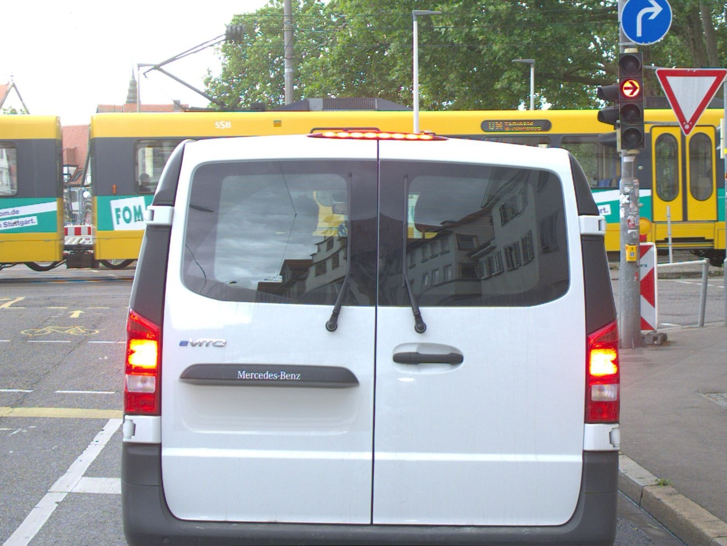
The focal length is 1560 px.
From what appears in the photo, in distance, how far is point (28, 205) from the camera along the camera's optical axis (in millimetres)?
31592

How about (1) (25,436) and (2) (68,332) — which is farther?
(2) (68,332)

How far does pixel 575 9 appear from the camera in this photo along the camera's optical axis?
138 feet

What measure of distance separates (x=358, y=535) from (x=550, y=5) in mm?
38918

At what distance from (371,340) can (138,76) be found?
28407mm

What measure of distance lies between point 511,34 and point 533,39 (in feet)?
2.07

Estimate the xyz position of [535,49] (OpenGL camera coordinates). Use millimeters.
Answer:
(4576, 5921, -41606)

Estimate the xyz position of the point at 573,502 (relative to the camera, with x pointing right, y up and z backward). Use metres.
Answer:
(0.74, -0.81, -5.52)

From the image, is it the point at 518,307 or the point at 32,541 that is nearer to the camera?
the point at 518,307

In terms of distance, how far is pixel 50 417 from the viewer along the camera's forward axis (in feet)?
38.7

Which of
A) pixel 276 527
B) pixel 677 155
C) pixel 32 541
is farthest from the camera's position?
pixel 677 155

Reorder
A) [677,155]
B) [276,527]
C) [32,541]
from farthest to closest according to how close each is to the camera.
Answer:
[677,155], [32,541], [276,527]

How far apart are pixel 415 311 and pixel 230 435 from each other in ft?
2.53

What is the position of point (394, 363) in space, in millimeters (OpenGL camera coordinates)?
(107, -313, -5431)

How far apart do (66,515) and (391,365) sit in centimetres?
334

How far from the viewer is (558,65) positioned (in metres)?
49.6

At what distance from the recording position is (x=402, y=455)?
18.0 ft

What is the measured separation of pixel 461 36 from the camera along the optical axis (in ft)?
144

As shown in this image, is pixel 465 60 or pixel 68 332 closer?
pixel 68 332

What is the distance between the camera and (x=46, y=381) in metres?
14.3

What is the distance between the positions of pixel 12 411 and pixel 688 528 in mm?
6167

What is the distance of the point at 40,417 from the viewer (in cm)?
1179

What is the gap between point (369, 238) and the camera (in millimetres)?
5426
